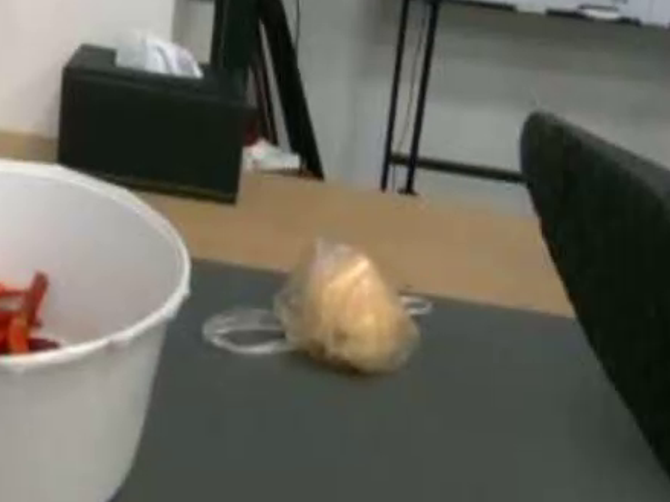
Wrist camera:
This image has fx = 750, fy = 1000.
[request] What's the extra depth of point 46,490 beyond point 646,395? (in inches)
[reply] 9.4
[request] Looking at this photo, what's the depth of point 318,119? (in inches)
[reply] 126.2
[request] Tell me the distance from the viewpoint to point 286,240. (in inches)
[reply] 29.3
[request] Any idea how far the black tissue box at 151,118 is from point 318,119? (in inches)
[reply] 97.4
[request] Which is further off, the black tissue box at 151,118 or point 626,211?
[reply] black tissue box at 151,118
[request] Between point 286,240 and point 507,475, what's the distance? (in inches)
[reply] 11.8
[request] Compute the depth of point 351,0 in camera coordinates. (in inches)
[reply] 121.7
